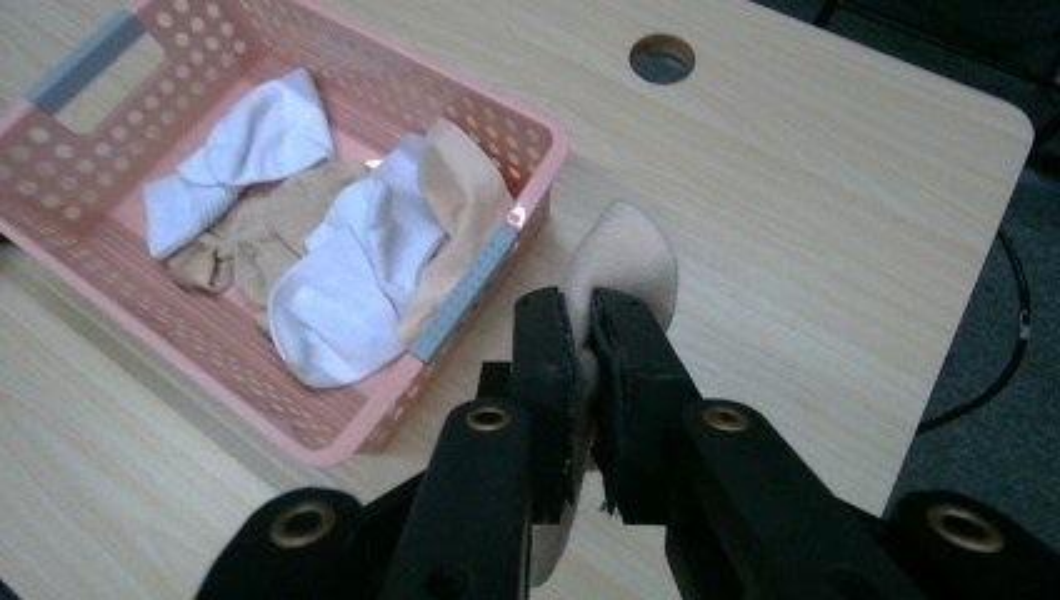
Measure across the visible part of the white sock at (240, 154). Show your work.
True size ~ 13.8 cm
Edges: (148, 210), (322, 106)
Size in the image = sqrt((322 - 148)**2 + (210 - 106)**2) = 203 px
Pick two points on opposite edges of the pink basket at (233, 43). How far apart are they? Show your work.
True size ~ 21.2 cm
Edges: (148, 343), (368, 33)
Size in the image = sqrt((368 - 148)**2 + (343 - 33)**2) = 380 px
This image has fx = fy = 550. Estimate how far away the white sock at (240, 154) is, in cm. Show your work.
Distance = focal length * true size / size in the image = 550 * 13.8 / 203 = 37.4 cm
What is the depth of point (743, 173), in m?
0.371
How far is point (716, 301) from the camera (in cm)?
34.1
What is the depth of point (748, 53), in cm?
40.4
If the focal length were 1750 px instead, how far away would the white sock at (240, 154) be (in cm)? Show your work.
Distance = focal length * true size / size in the image = 1750 * 13.8 / 203 = 119.0 cm
